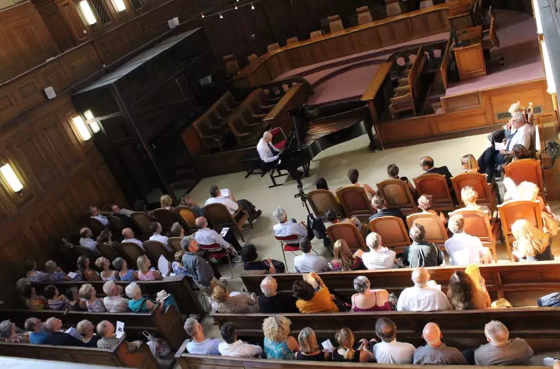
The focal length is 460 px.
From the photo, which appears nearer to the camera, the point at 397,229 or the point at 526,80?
the point at 397,229

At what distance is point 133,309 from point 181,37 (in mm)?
7786

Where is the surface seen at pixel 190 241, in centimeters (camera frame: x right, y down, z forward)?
(-113, 72, 581)

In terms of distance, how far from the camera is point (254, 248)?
550cm

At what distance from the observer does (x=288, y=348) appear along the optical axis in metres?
3.88

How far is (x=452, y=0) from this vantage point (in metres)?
11.4

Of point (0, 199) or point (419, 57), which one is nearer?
point (0, 199)

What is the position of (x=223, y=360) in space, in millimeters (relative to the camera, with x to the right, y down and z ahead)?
(-486, 1526, 3988)

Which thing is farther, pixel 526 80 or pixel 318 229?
pixel 526 80

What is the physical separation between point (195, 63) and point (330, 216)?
7731 mm

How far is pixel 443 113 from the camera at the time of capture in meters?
7.89

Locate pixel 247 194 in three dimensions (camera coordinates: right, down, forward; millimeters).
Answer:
(-649, 194, 9102)

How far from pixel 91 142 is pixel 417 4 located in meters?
9.50

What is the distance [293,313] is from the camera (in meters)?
4.38

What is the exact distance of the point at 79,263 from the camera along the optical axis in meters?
6.91

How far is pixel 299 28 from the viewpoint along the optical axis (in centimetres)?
1448

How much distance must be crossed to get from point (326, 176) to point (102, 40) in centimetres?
602

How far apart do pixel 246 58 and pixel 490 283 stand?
11426mm

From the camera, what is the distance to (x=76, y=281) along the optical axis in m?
6.83

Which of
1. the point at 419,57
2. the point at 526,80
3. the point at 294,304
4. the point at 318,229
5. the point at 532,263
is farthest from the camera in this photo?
the point at 419,57

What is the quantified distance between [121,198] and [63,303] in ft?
14.0

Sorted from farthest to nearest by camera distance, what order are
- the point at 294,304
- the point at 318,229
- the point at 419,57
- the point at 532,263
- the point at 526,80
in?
the point at 419,57, the point at 526,80, the point at 318,229, the point at 294,304, the point at 532,263

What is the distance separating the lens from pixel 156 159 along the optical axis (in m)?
9.80
